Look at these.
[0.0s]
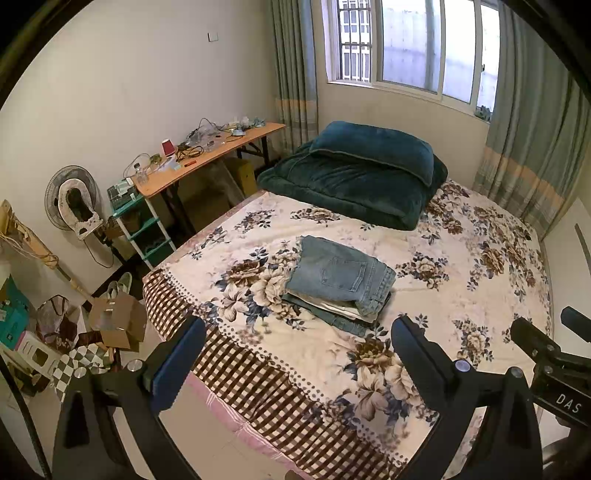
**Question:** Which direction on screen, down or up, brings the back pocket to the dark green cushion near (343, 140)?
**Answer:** up

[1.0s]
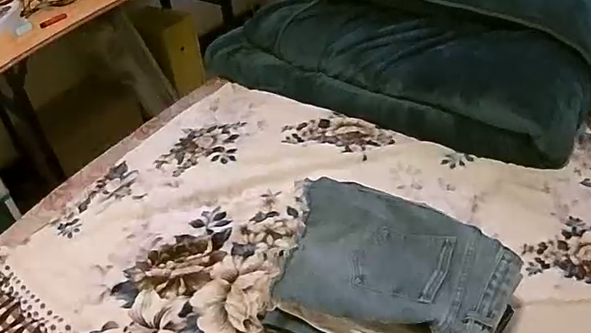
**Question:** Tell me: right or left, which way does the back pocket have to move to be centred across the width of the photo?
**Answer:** left

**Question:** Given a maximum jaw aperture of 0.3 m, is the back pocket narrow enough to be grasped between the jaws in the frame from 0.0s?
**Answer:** Yes.

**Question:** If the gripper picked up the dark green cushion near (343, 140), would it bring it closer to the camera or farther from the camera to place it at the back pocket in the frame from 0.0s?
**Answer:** closer

